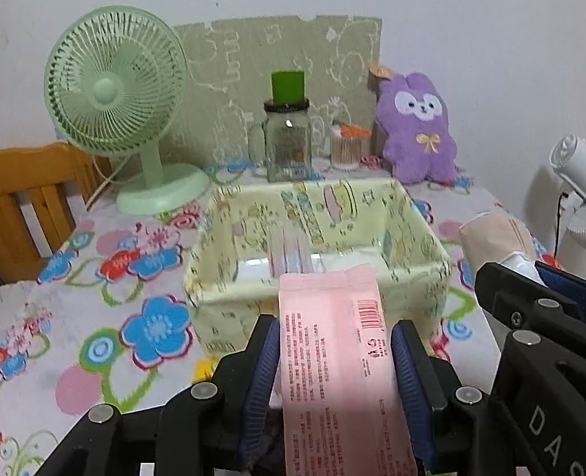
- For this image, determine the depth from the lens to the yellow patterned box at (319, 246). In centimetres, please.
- Roughly 38.3 cm.
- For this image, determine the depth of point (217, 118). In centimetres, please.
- Roughly 63.6 cm.
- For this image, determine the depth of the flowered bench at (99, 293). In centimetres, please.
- Roughly 37.5 cm.
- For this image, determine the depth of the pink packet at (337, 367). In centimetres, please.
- Roughly 10.8 cm.
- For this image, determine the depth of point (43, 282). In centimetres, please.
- Roughly 39.0 cm.
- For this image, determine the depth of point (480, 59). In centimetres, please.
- Roughly 58.4 cm.
